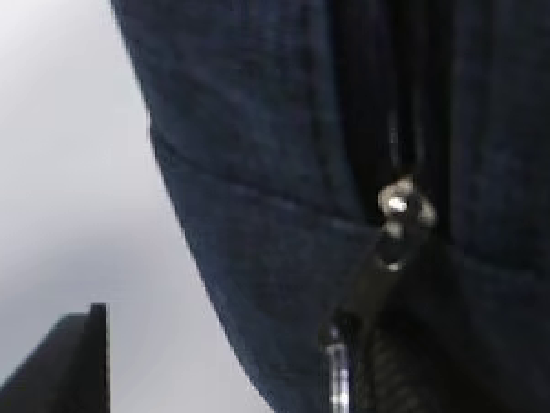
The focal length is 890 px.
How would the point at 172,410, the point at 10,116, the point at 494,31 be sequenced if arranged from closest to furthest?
the point at 494,31 < the point at 172,410 < the point at 10,116

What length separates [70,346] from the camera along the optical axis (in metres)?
0.103

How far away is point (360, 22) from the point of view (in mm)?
83

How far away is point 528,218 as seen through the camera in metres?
0.083

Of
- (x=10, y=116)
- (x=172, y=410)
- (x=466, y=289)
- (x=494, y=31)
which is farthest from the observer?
(x=10, y=116)

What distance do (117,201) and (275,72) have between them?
16.8 centimetres

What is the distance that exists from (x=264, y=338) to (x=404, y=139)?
49 mm

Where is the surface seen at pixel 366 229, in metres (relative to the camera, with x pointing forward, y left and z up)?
(0.098, -0.010, -0.002)

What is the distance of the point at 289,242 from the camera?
0.359 feet

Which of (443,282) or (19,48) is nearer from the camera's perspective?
(443,282)

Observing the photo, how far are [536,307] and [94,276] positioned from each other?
160 mm

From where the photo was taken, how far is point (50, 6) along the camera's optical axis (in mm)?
345

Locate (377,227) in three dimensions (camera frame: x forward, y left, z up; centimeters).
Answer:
(9.7, -1.1, -0.2)

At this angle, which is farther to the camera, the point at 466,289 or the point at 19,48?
the point at 19,48

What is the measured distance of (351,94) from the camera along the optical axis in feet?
0.288

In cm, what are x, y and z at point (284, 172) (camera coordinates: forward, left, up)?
(10.1, -0.1, 0.4)

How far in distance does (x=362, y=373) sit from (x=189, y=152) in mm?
35

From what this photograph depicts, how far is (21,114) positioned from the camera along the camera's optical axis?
0.963 ft

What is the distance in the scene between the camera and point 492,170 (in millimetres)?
81

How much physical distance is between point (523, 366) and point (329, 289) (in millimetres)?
25

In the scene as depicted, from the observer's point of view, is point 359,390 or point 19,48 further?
point 19,48

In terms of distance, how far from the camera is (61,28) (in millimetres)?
331

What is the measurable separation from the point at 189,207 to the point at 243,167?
0.69 inches
